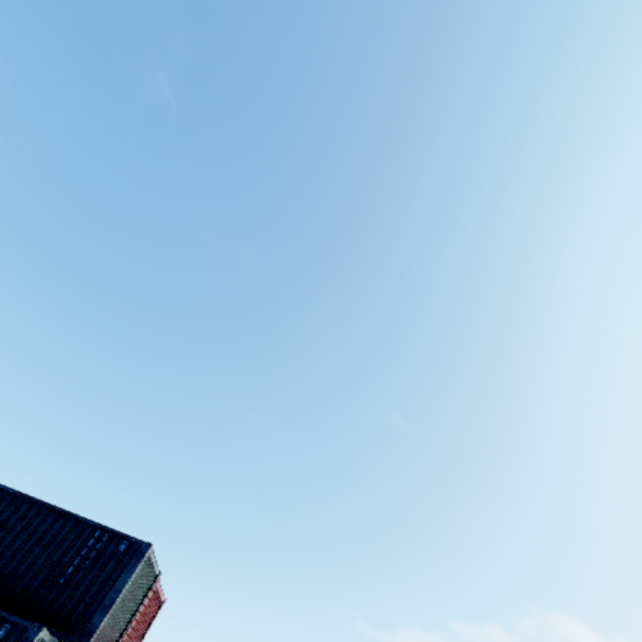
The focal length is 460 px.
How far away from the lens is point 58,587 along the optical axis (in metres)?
11.3

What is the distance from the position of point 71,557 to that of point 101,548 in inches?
26.5

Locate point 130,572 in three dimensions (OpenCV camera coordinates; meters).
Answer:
(-4.79, 6.54, 11.75)

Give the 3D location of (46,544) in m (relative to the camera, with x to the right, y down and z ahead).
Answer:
(-6.89, 5.85, 12.07)

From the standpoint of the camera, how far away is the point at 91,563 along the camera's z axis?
11.8 metres

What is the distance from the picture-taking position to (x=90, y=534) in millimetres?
12365

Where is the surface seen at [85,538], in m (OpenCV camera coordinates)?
(-6.05, 5.83, 12.26)

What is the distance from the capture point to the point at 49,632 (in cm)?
1066

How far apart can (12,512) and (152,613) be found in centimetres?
601

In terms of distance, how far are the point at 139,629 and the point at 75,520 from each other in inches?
196

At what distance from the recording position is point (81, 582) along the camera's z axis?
11.5 m

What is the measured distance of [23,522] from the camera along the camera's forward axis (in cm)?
1237

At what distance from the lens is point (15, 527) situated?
12303mm

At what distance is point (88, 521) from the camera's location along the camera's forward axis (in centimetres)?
1256

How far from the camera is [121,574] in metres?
11.7
